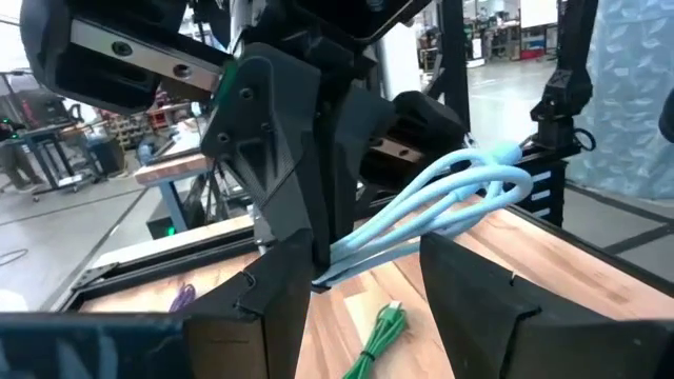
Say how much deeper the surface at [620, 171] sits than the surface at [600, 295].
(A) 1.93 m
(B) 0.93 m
A
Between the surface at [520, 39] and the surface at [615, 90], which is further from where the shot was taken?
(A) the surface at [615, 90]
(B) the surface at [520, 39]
B
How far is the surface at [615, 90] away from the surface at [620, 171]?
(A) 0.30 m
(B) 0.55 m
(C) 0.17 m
B
